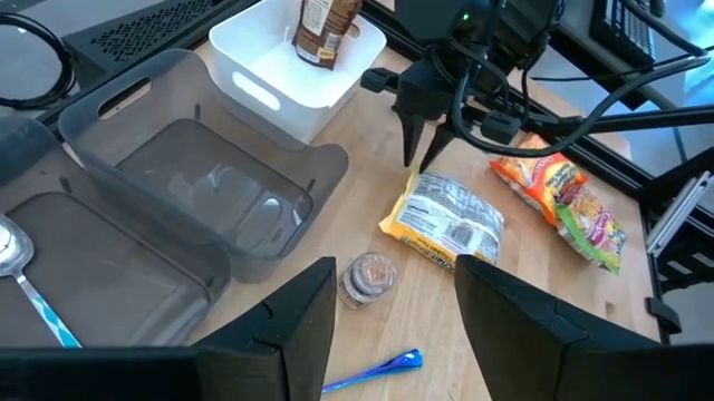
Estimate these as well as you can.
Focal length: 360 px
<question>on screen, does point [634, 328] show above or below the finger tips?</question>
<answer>below</answer>
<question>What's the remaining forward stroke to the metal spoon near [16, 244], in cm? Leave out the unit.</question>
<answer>13.9</answer>
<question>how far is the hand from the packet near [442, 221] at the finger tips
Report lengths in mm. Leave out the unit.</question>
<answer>298</answer>
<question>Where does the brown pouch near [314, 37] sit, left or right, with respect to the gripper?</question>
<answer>left</answer>
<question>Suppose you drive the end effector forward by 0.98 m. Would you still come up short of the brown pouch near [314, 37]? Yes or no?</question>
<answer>no</answer>
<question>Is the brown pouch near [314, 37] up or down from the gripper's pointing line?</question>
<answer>up</answer>
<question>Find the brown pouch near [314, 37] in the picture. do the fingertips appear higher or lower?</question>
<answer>lower</answer>
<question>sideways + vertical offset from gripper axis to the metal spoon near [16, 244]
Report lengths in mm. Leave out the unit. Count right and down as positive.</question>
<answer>-262, 62</answer>
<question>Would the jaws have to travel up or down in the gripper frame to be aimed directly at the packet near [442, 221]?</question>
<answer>down</answer>
